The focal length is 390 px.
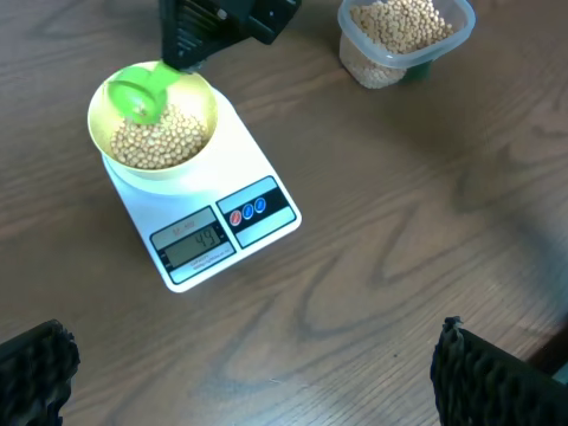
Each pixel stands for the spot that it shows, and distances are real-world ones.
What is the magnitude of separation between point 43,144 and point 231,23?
0.293 meters

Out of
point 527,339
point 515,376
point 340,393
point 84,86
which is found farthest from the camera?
point 84,86

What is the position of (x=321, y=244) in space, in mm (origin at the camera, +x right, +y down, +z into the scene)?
(38, 33, 406)

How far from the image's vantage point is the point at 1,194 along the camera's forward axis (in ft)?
1.215

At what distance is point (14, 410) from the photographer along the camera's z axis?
70 millimetres

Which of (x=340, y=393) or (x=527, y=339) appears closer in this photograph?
(x=340, y=393)

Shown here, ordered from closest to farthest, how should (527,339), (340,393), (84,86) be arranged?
(340,393) < (527,339) < (84,86)

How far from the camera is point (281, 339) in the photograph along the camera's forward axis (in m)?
0.363

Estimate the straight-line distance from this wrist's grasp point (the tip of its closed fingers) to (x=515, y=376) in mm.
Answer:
54

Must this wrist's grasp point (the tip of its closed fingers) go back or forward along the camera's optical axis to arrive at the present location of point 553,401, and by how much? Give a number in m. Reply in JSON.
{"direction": "back", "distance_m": 0.031}

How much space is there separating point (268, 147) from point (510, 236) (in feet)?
0.954

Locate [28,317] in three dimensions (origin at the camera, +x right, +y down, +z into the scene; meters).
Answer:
(-0.232, 0.095, 0.333)

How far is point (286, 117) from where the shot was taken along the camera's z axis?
0.461 m

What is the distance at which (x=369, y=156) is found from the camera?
0.457m

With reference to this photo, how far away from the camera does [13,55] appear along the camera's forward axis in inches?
17.11

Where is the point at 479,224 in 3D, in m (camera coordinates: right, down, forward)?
(0.219, 0.013, 0.446)

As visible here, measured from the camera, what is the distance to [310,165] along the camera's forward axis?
1.446ft

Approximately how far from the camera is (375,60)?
1.411 feet

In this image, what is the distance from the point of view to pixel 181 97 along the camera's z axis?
0.386m

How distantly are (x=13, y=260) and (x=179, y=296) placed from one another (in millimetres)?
162

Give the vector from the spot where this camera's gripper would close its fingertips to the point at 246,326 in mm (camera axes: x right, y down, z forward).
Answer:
(-28, 73, 268)

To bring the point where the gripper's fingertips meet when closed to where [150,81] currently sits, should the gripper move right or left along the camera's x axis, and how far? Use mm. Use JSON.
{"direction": "left", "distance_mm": 88}

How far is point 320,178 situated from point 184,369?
0.796 feet

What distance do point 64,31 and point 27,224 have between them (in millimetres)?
257

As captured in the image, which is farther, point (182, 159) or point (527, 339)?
point (527, 339)

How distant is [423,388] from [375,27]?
39.0 cm

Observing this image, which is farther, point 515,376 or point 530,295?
point 530,295
